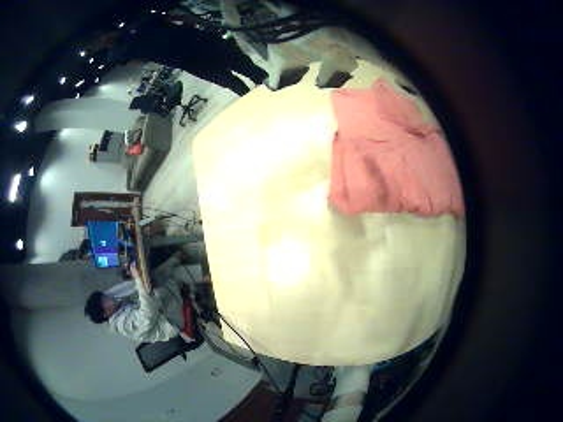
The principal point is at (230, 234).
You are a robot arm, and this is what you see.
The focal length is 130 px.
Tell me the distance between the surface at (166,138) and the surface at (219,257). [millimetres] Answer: 3036 millimetres
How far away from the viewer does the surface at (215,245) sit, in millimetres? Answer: 389 millimetres
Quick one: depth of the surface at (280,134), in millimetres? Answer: 235 millimetres
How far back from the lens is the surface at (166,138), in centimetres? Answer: 218.1 centimetres
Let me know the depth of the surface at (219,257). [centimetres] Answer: 38.3 centimetres
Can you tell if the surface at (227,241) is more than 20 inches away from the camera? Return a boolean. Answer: false
